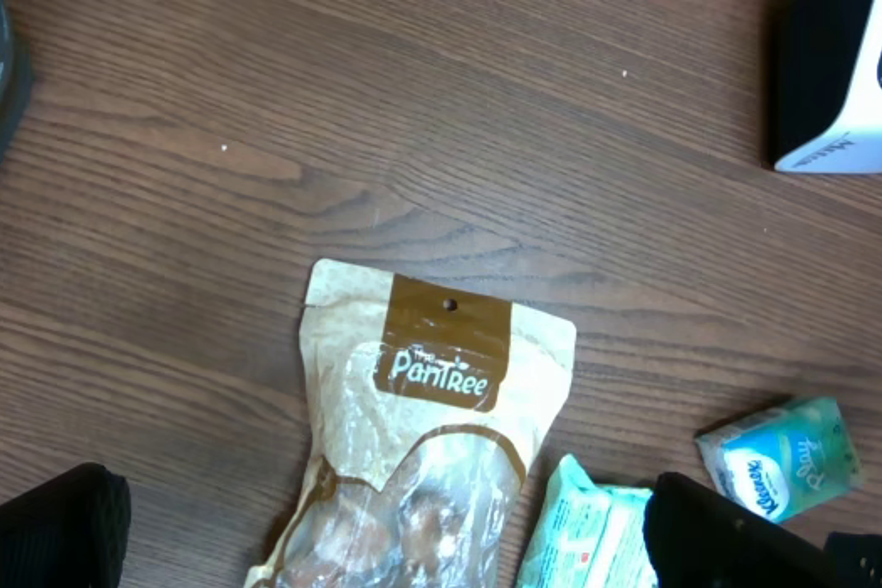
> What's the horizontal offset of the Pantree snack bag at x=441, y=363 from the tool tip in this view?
Should be 1.2 inches to the right.
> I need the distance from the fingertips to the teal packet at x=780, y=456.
Approximately 11.9 inches.
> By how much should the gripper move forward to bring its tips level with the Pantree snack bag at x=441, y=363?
Close to 6.7 inches.
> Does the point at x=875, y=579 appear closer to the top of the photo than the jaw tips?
No.
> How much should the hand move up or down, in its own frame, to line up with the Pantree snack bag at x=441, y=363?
Go 3.2 inches down.
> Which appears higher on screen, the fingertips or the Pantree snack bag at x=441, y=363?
The Pantree snack bag at x=441, y=363 is higher in the camera image.
